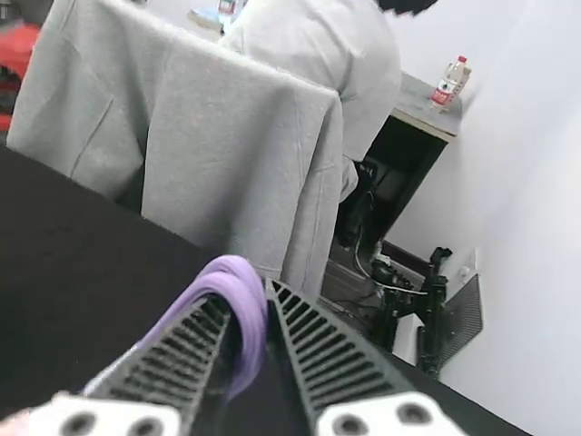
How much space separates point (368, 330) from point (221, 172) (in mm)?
1140

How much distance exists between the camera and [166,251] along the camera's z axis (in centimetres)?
56.8

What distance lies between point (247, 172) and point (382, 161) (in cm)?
126.6

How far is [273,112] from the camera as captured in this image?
2.086 feet

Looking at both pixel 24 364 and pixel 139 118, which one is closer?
pixel 24 364

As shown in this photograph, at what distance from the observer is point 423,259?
75.84 inches

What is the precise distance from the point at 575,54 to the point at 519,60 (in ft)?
0.879

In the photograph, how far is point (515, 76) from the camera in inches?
63.08

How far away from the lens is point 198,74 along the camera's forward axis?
61.7cm

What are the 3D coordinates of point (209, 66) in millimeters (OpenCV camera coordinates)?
(-111, -218, 609)

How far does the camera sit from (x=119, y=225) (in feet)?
1.889

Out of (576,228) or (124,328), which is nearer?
(124,328)

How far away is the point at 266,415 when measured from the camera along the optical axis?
43.5 cm

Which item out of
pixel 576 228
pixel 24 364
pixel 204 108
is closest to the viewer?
pixel 24 364

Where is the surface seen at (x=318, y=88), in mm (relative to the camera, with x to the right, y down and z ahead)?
(52, -192, 629)

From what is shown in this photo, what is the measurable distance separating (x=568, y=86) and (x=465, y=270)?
28.36 inches

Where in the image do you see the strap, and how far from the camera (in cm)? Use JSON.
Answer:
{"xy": [253, 329], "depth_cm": 11.5}

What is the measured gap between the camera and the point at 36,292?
1.514 feet
